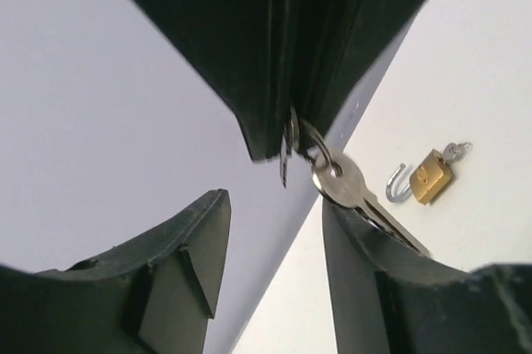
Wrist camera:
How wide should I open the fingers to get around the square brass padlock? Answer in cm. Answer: 4.3cm
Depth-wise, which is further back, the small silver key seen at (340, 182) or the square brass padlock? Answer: The square brass padlock
